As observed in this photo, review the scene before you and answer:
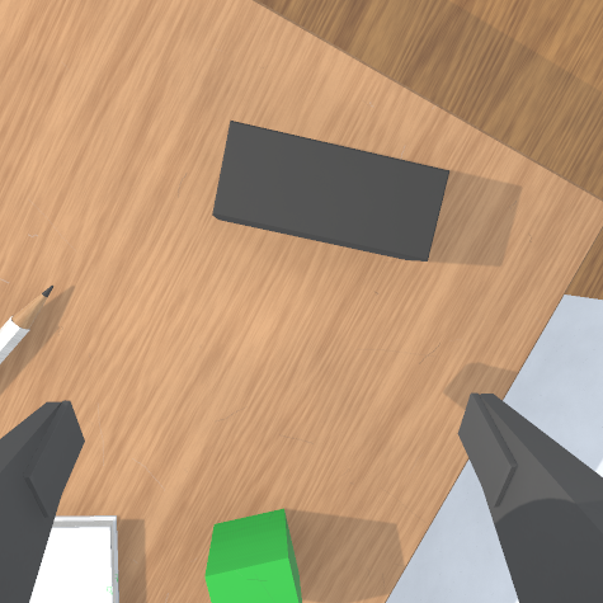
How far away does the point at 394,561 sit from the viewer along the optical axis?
0.744 feet

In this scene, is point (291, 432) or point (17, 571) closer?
point (17, 571)

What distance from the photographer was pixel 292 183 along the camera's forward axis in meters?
0.173

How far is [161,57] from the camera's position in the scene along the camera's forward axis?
7.48 inches

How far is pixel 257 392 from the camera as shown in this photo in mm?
211

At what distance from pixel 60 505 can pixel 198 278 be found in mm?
130

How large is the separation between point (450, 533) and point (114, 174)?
46.5cm

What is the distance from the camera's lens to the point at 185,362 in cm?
20.6

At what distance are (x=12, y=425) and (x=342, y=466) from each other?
159mm

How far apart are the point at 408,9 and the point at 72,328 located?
94.2 centimetres

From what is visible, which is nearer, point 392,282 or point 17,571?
point 17,571

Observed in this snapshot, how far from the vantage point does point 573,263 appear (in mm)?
217

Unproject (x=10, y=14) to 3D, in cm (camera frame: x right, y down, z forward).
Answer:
(-12.4, -12.2, 18.3)

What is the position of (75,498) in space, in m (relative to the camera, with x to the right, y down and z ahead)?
(-0.110, 0.095, 0.209)

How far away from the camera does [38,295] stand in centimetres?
19.6

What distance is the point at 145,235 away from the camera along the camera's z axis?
19.8 centimetres
